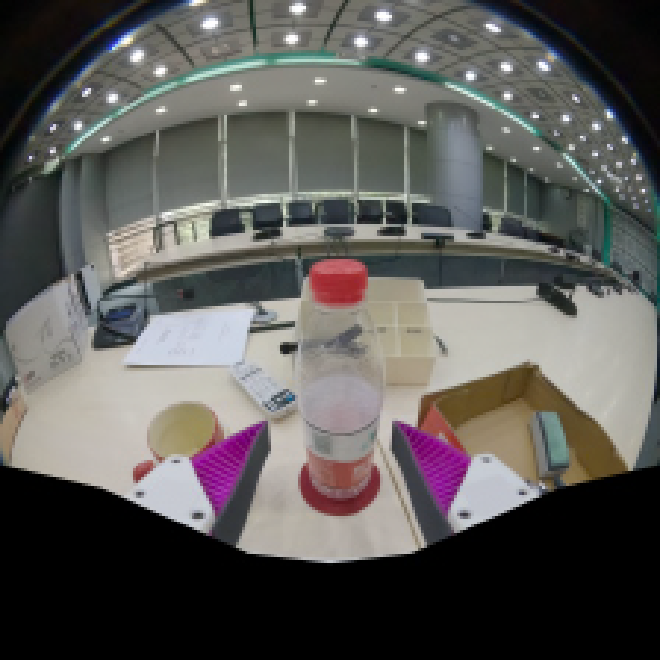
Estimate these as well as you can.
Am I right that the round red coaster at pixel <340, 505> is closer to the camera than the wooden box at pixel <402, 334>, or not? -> Yes.
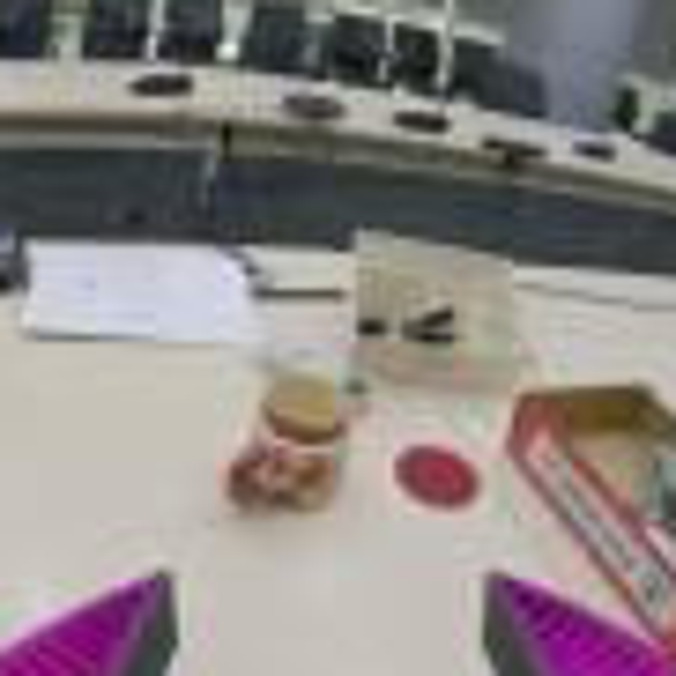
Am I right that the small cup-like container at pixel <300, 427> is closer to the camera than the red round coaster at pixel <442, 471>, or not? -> Yes.
